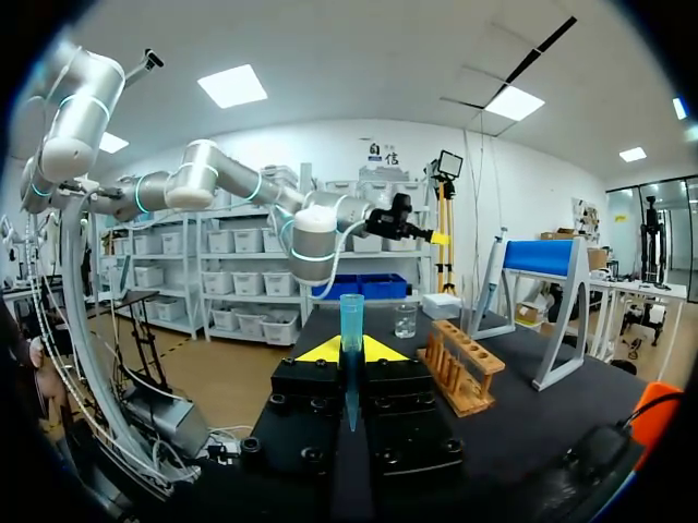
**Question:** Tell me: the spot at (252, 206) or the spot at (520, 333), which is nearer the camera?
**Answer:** spot at (520, 333)

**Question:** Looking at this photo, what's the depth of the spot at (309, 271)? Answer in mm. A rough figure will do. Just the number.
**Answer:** 532

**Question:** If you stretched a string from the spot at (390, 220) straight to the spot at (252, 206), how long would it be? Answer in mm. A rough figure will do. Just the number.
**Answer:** 1875

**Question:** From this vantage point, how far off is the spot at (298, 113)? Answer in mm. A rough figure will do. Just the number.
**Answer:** 2364

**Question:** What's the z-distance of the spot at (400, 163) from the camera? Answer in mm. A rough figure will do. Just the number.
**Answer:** 2575

